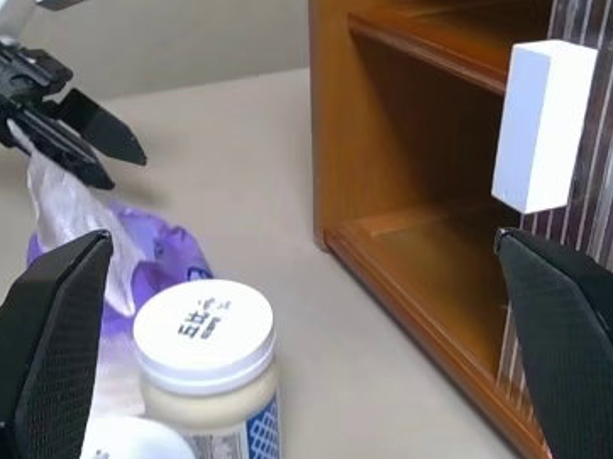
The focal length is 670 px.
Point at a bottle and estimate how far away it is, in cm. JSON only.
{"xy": [204, 332], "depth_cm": 26.1}
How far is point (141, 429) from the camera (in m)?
0.220
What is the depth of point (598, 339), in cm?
7.8
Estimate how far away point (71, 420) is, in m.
0.086
